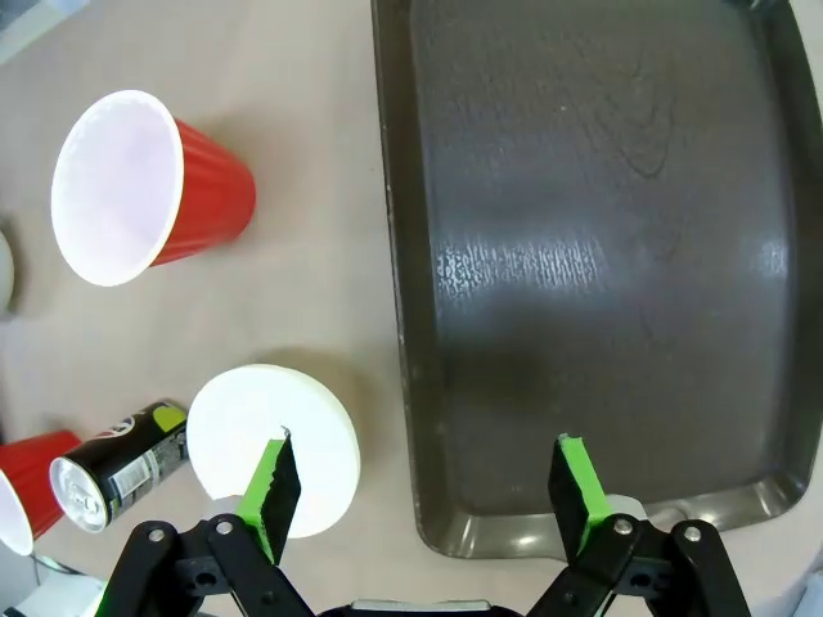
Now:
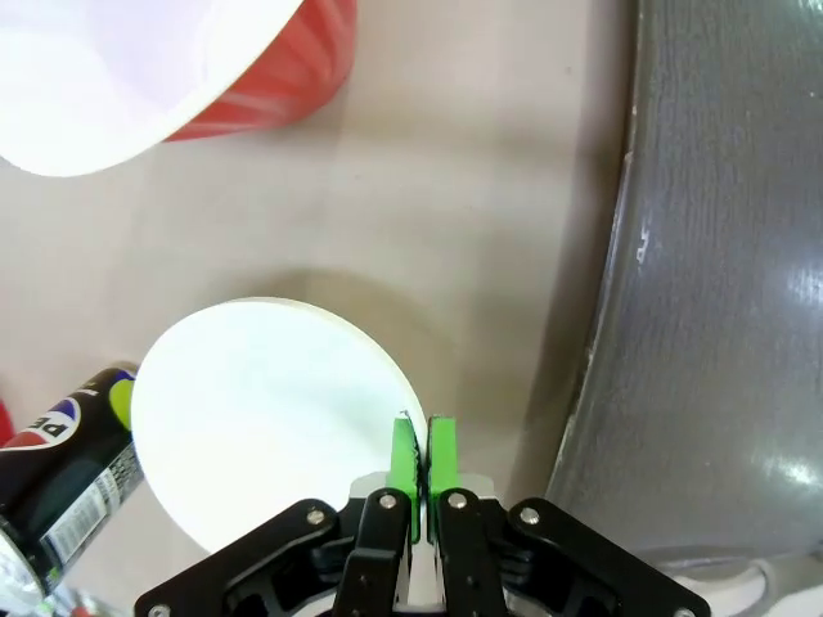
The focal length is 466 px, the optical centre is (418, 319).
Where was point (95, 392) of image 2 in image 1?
[144, 412]
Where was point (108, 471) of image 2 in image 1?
[151, 451]
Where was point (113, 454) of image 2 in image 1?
[154, 443]
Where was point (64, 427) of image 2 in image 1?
[125, 428]
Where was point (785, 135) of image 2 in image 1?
[542, 154]
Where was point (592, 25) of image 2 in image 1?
[381, 136]
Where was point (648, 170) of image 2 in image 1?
[433, 217]
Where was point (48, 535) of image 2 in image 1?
[112, 478]
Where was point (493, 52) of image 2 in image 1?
[327, 174]
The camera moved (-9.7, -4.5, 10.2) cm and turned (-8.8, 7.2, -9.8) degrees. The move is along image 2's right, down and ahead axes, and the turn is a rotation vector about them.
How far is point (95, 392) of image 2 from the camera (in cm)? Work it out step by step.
In image 1: (144, 412)
Lens distortion: too large to triangulate
Depth by eye: about 16.6 cm
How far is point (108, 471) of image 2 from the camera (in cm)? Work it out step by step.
In image 1: (151, 451)
Lens distortion: too large to triangulate
Depth by eye: about 14.6 cm
